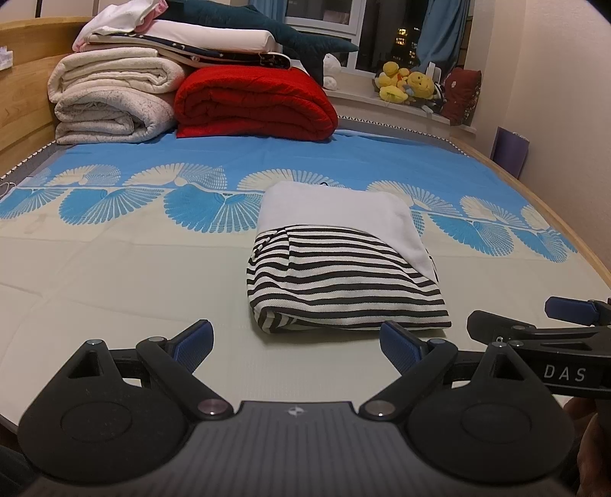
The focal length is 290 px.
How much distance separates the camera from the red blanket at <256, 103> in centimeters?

83.2

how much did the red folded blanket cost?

i can't tell its price from a photo.

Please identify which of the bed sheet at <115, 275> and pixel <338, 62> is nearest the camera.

bed sheet at <115, 275>

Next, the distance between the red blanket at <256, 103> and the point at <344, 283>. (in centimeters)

75.7

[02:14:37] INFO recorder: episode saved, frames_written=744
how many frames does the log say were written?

the log says 744 frames were written.

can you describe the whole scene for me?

a bed with a blue and cream patterned sheet fills most of the view, with a folded striped and white cloth lying in the middle. folded bedding is piled at the back left, and some yellow plush toys sit by the window at the back right. dark gripper parts show along the bottom and right edges.

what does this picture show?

it shows a gripper's view of a bed with a folded black and white striped cloth on it and a pile of bedding behind.

